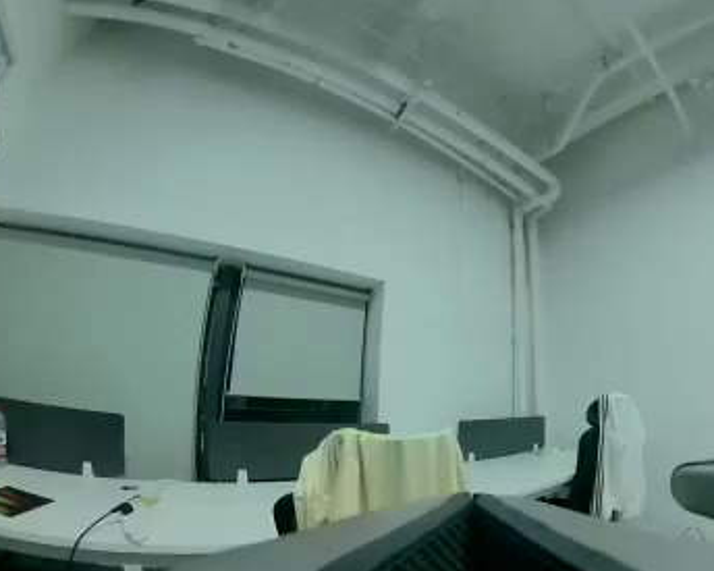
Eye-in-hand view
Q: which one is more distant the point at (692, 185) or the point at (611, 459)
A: The point at (692, 185)
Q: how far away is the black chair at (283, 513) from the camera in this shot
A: Approx. 60.0 centimeters
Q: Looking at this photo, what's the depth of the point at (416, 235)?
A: Approx. 195.3 centimeters
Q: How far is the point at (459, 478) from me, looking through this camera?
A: Approx. 63.8 centimeters
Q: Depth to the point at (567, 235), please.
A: Approx. 212.2 centimeters
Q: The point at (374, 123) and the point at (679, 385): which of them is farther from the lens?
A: The point at (374, 123)
